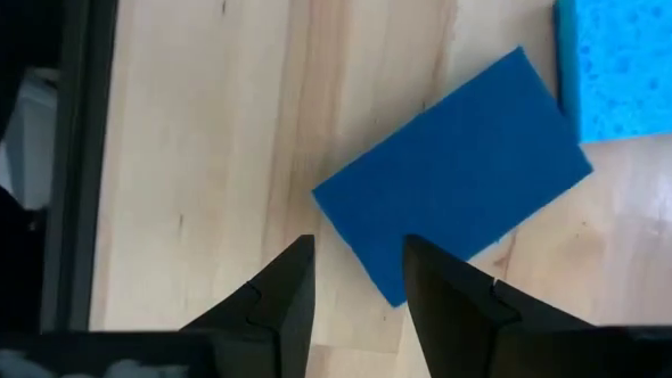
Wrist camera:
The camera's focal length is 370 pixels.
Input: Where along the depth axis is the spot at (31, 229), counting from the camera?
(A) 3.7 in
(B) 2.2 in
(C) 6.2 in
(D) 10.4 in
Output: C
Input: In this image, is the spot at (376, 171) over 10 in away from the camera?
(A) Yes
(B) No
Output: B
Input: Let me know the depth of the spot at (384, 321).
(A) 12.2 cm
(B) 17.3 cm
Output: B
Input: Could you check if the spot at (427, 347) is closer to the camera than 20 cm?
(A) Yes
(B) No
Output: A
